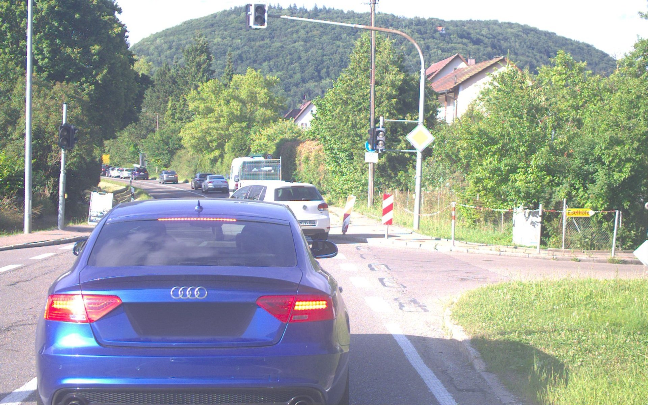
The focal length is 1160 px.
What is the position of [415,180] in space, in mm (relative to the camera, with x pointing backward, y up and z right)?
(-50716, 778, 4099)

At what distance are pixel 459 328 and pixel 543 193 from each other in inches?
709

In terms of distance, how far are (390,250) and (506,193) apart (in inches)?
249

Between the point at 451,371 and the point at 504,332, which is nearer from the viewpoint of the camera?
the point at 451,371

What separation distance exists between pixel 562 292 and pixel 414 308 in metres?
2.13

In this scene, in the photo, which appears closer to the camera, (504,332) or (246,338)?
(246,338)

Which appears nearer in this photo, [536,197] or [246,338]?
[246,338]

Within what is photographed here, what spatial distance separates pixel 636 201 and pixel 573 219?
1.58 m

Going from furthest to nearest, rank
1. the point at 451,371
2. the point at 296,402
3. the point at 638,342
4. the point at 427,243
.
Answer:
the point at 427,243 → the point at 638,342 → the point at 451,371 → the point at 296,402

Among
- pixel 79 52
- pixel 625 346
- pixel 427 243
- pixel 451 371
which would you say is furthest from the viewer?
pixel 79 52

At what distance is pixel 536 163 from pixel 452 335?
763 inches

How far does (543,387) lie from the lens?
26.8 feet

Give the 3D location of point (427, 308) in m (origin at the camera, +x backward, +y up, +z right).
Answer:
(-14.10, -1.34, 1.28)

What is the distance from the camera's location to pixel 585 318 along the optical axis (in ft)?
39.4

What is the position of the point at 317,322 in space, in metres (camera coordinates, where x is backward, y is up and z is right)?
(-6.17, -0.66, -0.03)

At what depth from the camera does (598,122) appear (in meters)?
30.0

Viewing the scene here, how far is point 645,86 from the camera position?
96.1ft

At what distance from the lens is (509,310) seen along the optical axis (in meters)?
12.3

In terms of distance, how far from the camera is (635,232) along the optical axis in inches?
1147

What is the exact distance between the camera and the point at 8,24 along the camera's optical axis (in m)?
71.8

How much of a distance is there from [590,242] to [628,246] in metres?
1.25

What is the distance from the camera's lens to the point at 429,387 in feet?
28.0

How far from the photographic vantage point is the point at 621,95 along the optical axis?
29.9 metres
